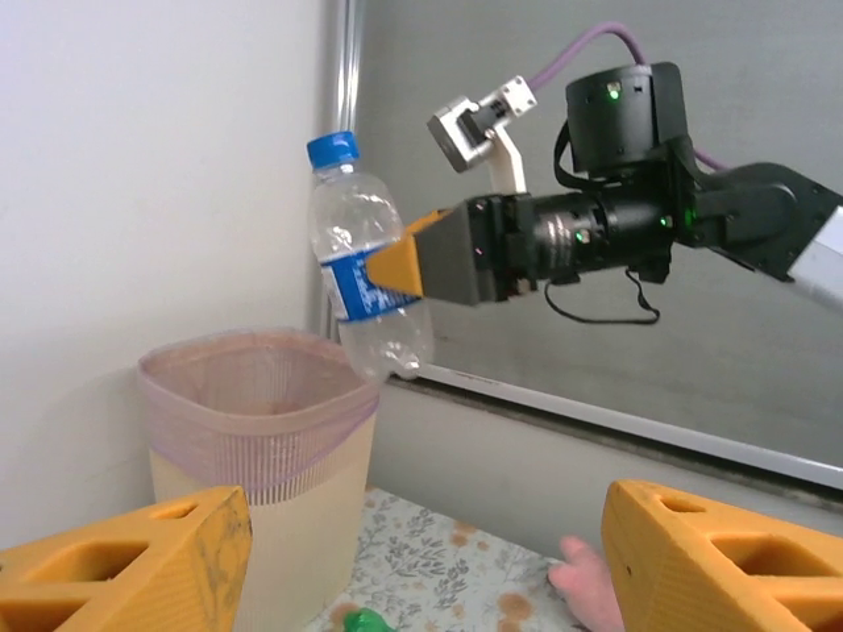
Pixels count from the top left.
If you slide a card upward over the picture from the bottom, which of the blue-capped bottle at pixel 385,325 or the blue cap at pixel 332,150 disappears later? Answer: the blue cap
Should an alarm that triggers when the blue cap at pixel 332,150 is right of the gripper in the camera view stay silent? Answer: yes
